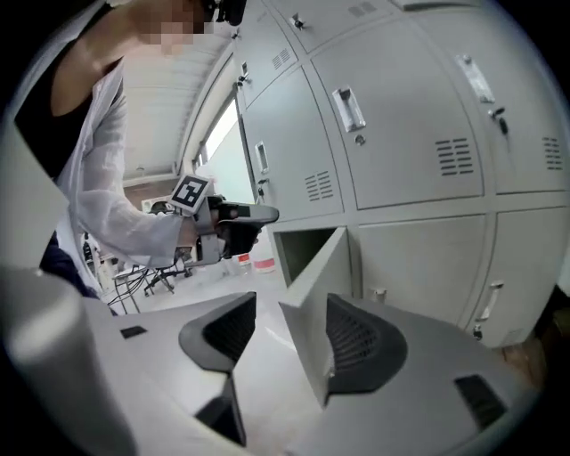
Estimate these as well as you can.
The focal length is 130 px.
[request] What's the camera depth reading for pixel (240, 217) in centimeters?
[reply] 22.5
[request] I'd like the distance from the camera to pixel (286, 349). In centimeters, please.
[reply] 35.4
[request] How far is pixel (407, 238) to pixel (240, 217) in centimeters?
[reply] 31.6
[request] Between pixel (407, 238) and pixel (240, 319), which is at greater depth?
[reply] pixel (407, 238)
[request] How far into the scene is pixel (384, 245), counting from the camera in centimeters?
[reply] 24.7
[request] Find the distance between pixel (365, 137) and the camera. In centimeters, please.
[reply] 21.7
